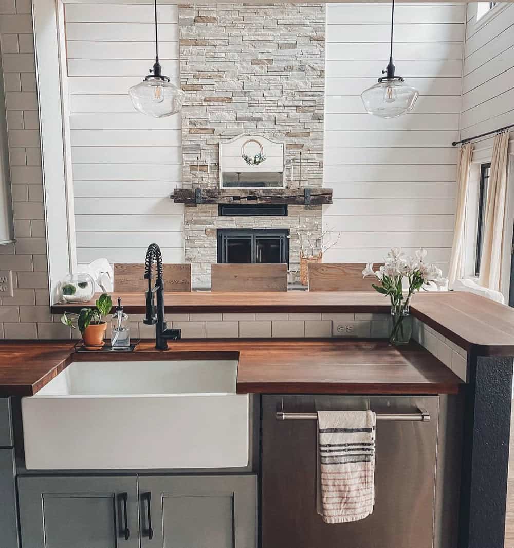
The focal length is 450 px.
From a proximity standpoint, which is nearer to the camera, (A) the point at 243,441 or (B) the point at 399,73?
(A) the point at 243,441

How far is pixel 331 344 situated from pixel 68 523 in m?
1.12

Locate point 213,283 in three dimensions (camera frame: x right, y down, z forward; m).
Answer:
(-0.27, 0.06, 2.73)

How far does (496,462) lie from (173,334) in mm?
1184

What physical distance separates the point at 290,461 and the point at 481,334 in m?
0.73

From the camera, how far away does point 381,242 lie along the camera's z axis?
6184 mm

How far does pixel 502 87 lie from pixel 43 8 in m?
4.74

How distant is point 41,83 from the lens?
1771 millimetres

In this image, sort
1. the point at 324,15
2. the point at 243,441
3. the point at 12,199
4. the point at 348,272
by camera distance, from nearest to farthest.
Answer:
the point at 243,441 < the point at 12,199 < the point at 348,272 < the point at 324,15

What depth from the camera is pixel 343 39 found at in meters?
5.87

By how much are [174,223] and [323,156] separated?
221cm

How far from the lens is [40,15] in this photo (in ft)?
5.74

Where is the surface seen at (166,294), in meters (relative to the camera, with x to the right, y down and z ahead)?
(-0.44, 0.10, 2.20)

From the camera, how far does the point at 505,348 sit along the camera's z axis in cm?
131

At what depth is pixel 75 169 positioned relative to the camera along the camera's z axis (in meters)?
5.93

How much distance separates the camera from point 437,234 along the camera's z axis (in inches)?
242

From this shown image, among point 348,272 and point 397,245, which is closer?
point 348,272

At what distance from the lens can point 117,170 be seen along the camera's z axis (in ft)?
19.5

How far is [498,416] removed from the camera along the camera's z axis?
135 centimetres

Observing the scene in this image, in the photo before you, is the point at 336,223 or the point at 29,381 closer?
the point at 29,381

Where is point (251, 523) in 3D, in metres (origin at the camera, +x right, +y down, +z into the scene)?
(-0.02, 0.80, 1.44)

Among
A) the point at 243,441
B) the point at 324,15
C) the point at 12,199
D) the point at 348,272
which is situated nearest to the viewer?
the point at 243,441

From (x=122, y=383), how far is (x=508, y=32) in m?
5.21
